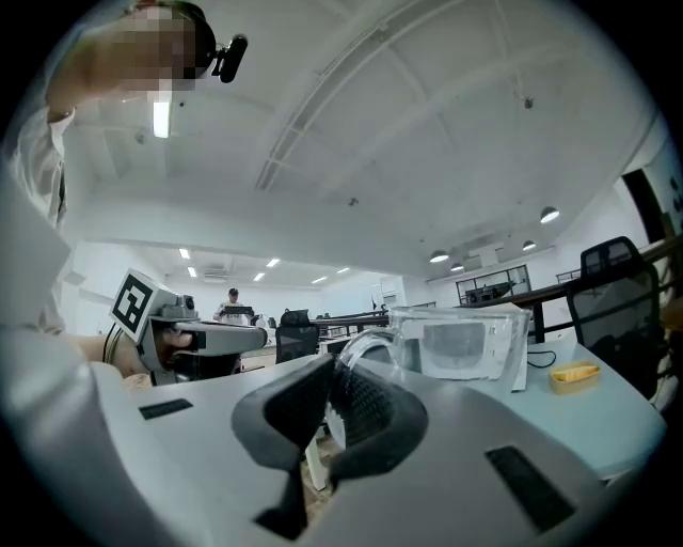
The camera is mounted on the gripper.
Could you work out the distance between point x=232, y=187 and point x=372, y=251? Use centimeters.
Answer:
Around 351.2 cm
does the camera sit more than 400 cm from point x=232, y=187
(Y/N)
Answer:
N
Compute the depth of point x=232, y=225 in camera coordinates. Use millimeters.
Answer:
Around 2319 mm
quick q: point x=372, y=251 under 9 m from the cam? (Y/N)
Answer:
Y
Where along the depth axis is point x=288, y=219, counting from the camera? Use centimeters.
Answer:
Around 291.9 cm
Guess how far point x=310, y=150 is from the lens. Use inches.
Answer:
Around 85.8 in
